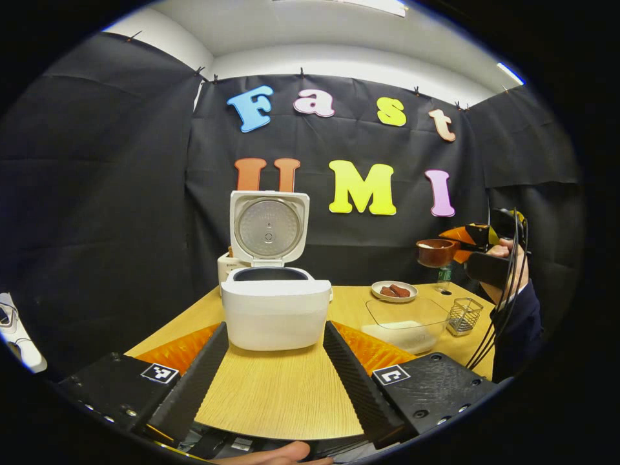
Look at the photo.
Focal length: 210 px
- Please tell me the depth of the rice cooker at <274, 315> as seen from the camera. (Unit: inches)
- Close to 12.8 inches.
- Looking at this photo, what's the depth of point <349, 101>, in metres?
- About 0.888 metres.
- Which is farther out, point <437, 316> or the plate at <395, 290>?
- the plate at <395, 290>
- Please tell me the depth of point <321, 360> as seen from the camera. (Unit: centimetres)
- Estimated at 33.3 centimetres.
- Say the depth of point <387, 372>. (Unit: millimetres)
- I'd say 68 millimetres.
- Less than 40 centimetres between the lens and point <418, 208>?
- No
